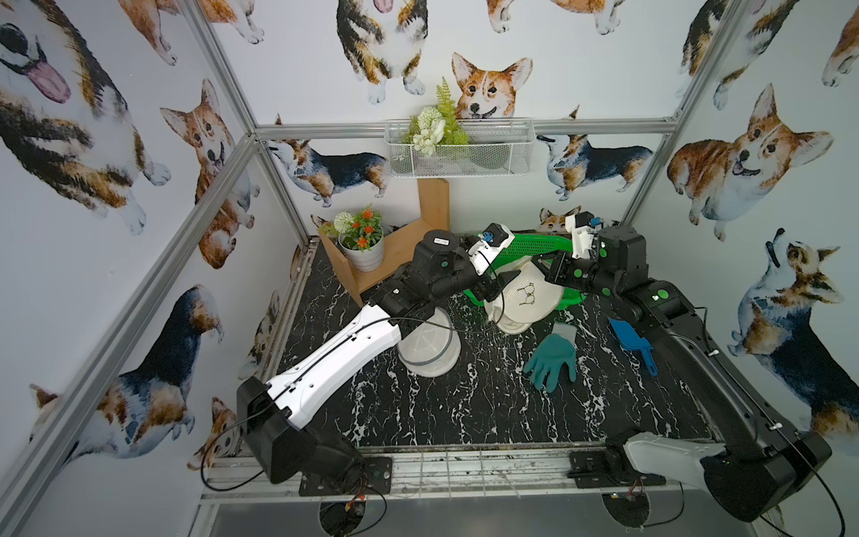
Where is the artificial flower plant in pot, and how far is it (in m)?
(360, 235), 0.942 m
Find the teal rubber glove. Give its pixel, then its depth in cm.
(557, 349), 95.2 cm
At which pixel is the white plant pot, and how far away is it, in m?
(370, 259), 0.991 m
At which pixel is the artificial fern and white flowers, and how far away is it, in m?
(432, 127), 0.803 m
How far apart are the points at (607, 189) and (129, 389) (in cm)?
130.9
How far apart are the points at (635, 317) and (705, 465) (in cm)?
22.3
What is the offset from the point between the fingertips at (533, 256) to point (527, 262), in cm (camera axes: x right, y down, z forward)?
-0.8, 1.1, 1.3
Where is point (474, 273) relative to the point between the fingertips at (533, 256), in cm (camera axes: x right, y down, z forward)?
-13.4, 3.3, -12.0
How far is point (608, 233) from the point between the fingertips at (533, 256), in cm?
19.7
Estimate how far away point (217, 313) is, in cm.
78.8
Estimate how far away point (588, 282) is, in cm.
59.9
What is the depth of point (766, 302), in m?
0.720
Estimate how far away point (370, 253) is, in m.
0.950
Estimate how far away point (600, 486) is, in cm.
73.3
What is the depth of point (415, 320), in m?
0.513
